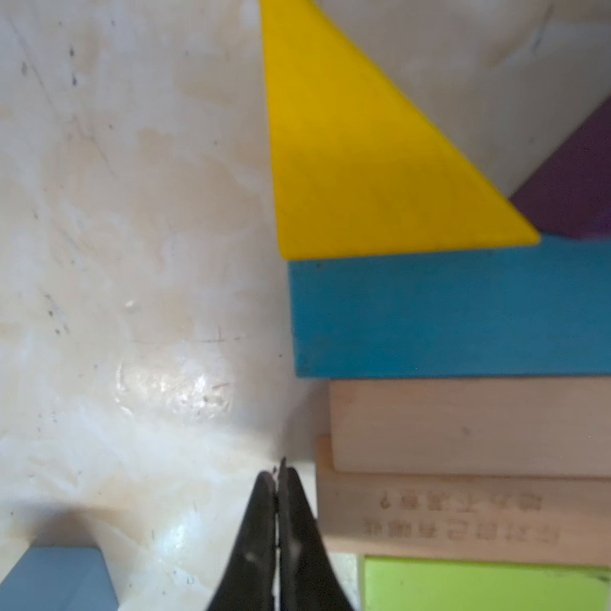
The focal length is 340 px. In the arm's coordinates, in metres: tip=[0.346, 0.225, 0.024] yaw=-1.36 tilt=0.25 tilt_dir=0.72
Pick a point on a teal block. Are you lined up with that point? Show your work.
Teal block: at (563, 306)
Going straight down, the gripper lands at: (283, 464)
Offset right in the image ~ 0.059 m
Offset up in the image ~ 0.054 m
Image right, in the arm's axes = (cos(yaw), sin(yaw)) = (cos(-1.36), sin(-1.36)) = (0.209, -0.978)
Image up, in the arm's axes = (-sin(yaw), cos(yaw)) = (0.978, 0.209)
Move = offset right * image right + offset up * image up = 0.059 * (0.209, -0.978) + 0.054 * (0.978, 0.209) = (0.065, -0.046) m
Goal = tip + move = (0.346, 0.225) + (0.065, -0.046) = (0.411, 0.179) m
Length of the move = sqrt(0.065**2 + (-0.046)**2) = 0.080 m
Lined up (within 0.02 m)? 0.080 >= 0.02, so no
